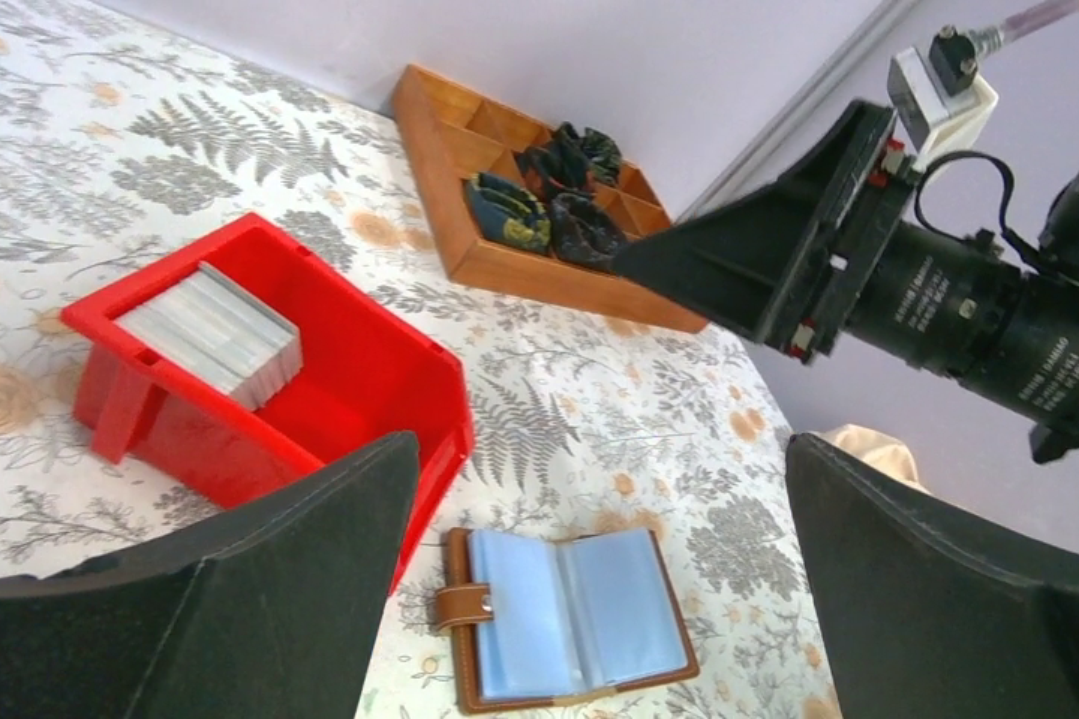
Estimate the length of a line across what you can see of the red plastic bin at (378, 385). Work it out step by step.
True size ≈ 18.9 cm
Edge pixels: (98, 291), (448, 484)
Apparent size = sqrt((448 - 98)^2 + (484 - 291)^2) = 400 px
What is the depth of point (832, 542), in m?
0.12
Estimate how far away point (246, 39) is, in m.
0.56
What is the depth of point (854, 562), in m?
0.11
